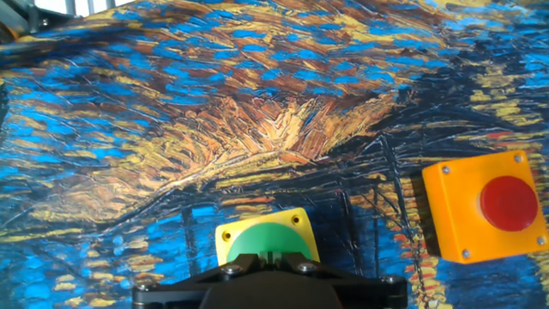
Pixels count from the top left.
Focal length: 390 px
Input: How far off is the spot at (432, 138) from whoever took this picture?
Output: It's 14.8 inches away.
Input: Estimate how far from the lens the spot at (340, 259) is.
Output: Looks like 14.2 inches.
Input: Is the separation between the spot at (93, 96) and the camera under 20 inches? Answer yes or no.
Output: yes
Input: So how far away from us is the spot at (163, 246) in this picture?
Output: Looks like 14.2 inches.
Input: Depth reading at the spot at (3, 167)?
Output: Maybe 14.4 inches.
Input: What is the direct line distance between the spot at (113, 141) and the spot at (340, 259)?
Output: I get 9.5 inches.
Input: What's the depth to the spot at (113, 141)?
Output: Approximately 14.6 inches.
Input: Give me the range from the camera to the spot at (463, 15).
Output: About 15.5 inches from the camera.
